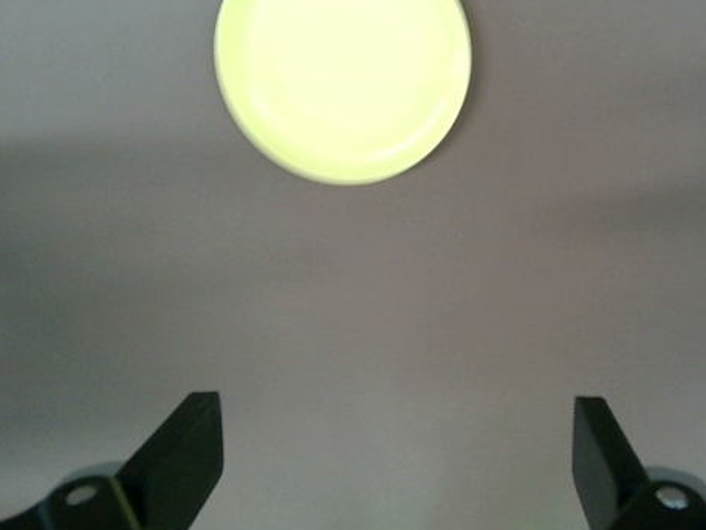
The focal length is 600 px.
Euclidean distance to the yellow plate near (344, 39) from fingertips: 13 inches.
